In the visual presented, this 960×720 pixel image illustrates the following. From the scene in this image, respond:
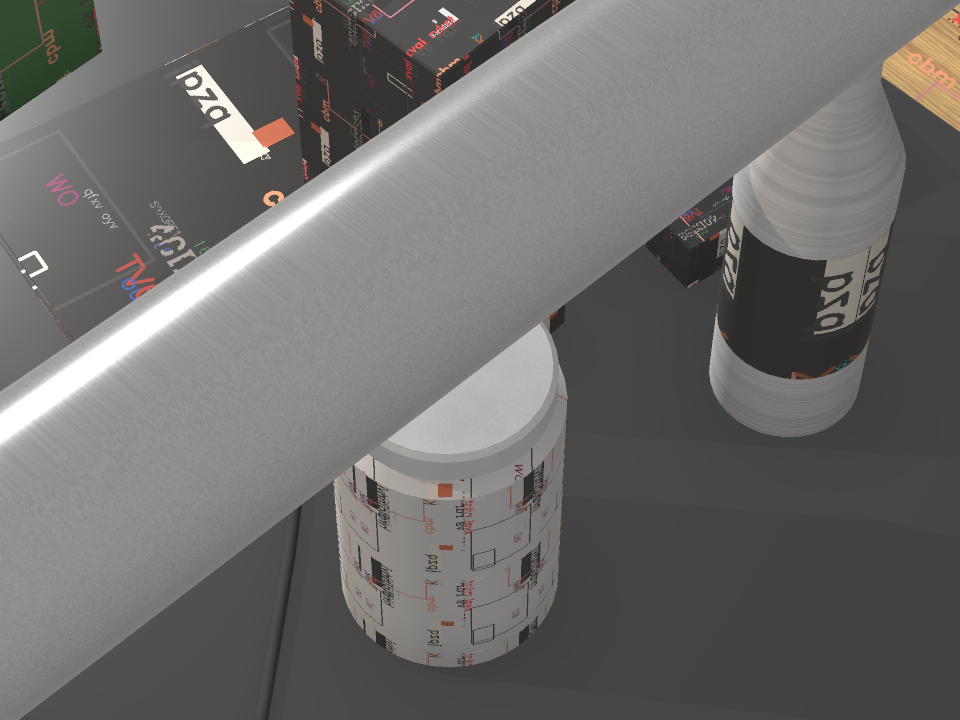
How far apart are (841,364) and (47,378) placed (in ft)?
1.813

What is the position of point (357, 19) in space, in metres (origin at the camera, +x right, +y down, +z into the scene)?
(-0.041, -0.114, 0.890)

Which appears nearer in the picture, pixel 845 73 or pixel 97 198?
pixel 845 73

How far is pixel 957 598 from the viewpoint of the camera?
39.35 inches

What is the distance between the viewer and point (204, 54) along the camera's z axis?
1.142 meters

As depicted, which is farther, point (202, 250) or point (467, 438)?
point (202, 250)

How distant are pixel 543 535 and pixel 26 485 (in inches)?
18.35

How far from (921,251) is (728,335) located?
12.4 centimetres

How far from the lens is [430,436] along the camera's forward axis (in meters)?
0.871

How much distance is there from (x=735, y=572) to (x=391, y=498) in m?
0.176

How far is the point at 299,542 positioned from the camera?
1.013 meters

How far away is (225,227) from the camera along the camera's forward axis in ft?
3.571

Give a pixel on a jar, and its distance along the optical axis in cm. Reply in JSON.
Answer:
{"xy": [461, 515], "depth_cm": 88.9}

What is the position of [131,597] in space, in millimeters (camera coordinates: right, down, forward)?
(-65, 44, 493)

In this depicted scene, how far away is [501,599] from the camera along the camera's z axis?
94.4 cm

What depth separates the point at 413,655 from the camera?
0.972m

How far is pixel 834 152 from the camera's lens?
91.2 cm

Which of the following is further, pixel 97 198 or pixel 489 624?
pixel 97 198
